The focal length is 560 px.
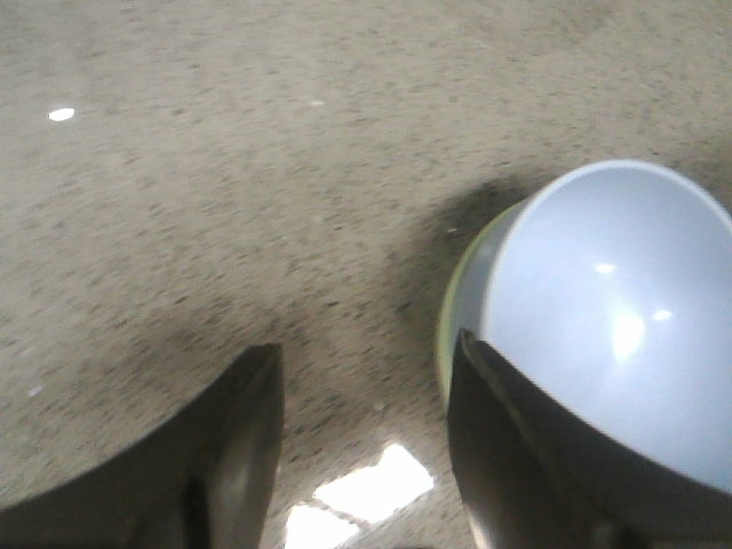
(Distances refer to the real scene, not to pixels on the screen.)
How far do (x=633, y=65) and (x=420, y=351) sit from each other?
0.199 m

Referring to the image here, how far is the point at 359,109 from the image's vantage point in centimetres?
27.4

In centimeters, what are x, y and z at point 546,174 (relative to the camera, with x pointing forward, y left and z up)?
(28.3, -9.0, 3.8)

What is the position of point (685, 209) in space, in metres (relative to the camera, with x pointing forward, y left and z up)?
(0.210, -0.118, 0.015)

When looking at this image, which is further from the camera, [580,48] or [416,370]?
[580,48]

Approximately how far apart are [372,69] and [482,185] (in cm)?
8.0

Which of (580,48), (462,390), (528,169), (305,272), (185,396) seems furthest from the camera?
(580,48)

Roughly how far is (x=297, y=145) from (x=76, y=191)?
3.82 inches

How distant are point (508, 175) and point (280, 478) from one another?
0.174 metres

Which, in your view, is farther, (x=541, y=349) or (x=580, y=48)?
(x=580, y=48)

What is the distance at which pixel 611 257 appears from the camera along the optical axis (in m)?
0.237

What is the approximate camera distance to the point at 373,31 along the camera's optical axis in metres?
0.285

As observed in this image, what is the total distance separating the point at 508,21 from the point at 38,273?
0.845ft

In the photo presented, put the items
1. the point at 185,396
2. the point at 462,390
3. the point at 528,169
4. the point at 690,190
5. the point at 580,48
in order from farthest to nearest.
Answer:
1. the point at 580,48
2. the point at 528,169
3. the point at 185,396
4. the point at 690,190
5. the point at 462,390

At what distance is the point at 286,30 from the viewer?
277 mm

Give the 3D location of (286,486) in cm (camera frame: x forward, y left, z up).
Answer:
(22.7, 3.2, -9.6)

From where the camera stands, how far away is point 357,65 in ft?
0.916

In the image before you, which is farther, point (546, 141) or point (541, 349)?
point (546, 141)

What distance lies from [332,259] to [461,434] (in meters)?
0.150

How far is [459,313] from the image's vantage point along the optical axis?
0.187m

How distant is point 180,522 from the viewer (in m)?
0.069

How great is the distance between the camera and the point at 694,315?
22.9 cm

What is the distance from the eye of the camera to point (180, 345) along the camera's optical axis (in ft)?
0.763
